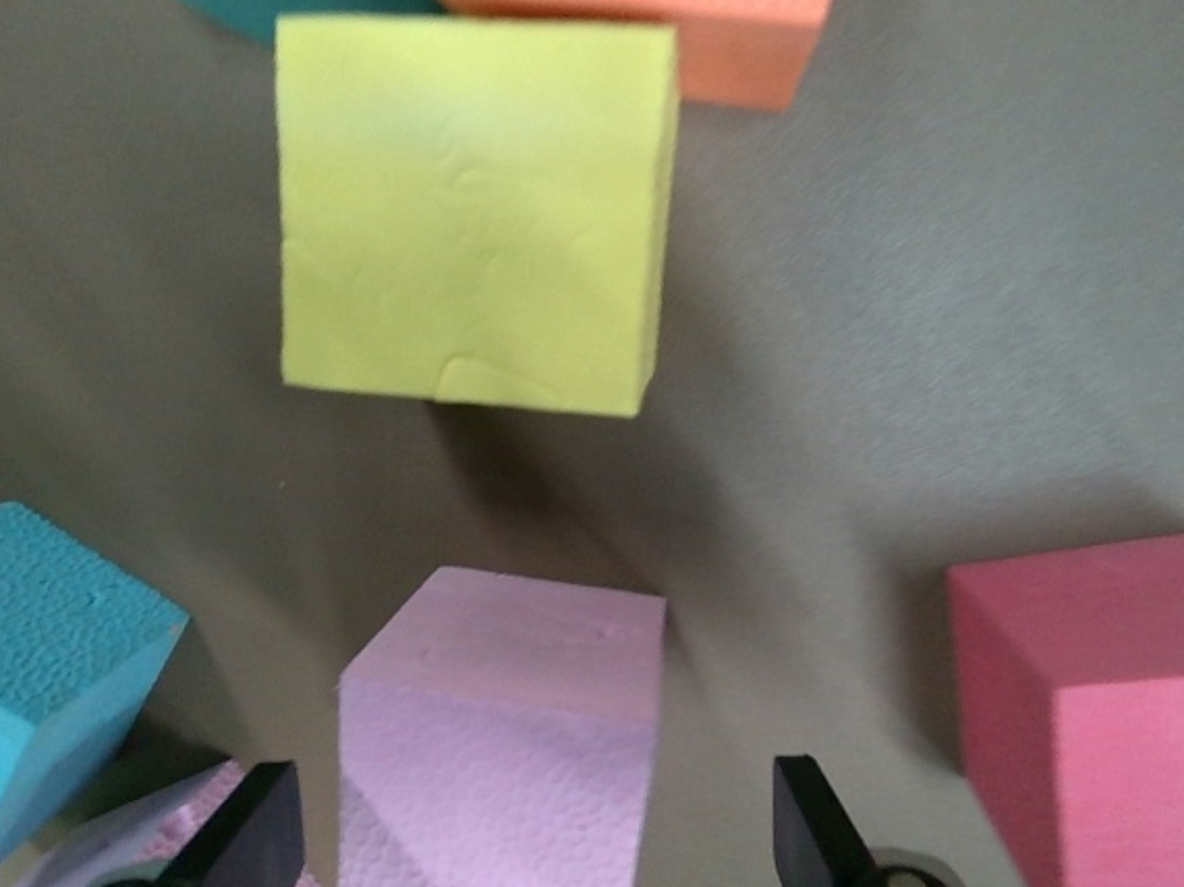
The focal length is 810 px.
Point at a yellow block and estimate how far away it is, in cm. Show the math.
Location: (477, 166)
Opposite edges: (465, 399), (478, 20)
Size in pixels = sqrt((478 - 465)^2 + (399 - 20)^2) = 379 px
Real size: about 5.8 cm
Distance = focal length * real size / size in pixels = 810 * 5.8 / 379 = 12.4 cm
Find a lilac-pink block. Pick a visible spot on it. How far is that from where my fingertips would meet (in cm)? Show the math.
Where the fingertips would meet: at (539, 767), depth: about 16.4 cm
Lilac-pink block: at (500, 705), depth: about 13.8 cm
Ahead = object depth - fingertip depth = 13.8 - 16.4 = -2.6 cm
Right of the fingertips: about -0.5 cm
Down from the fingertips: about -2.0 cm
Distance = sqrt(ahead^2 + right^2 + down^2) = sqrt((-2.6)^2 + (-0.5)^2 + (-2.0)^2) = 3.3 cm
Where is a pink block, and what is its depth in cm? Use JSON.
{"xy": [146, 830], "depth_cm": 20.0}
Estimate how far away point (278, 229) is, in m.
0.190
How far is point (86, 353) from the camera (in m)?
0.204
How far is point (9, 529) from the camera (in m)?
0.206
